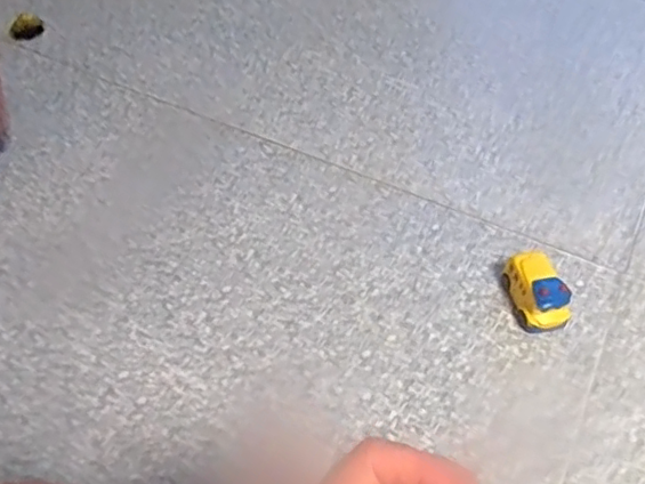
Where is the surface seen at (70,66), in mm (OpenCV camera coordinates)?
(-439, -305, 1116)

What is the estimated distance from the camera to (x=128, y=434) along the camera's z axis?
0.679 m

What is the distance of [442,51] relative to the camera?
3.749 ft

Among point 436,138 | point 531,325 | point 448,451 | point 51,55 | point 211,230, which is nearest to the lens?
point 448,451

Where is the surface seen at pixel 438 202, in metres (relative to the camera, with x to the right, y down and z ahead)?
(0.162, -0.055, 0.903)

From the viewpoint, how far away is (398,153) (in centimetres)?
97.0

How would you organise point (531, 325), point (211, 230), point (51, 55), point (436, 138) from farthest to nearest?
point (51, 55)
point (436, 138)
point (211, 230)
point (531, 325)

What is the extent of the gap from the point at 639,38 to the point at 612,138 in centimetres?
30.4

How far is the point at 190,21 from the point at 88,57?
0.202 meters

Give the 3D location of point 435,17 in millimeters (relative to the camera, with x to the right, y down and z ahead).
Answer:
(212, -421, 1216)

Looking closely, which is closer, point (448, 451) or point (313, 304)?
point (448, 451)

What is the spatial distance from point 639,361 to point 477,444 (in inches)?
8.87

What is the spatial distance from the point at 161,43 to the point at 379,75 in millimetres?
401

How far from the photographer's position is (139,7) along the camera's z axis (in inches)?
48.98

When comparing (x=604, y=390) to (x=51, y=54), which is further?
(x=51, y=54)

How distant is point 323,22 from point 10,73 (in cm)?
55.6

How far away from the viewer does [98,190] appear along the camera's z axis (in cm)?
92.1

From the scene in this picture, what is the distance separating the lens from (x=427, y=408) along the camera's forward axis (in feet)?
2.303

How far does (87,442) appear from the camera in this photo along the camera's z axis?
0.669 meters

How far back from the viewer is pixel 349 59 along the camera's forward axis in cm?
112.1

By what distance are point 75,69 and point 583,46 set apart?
2.926 ft

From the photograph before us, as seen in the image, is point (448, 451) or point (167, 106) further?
point (167, 106)

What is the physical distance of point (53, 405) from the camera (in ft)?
2.285
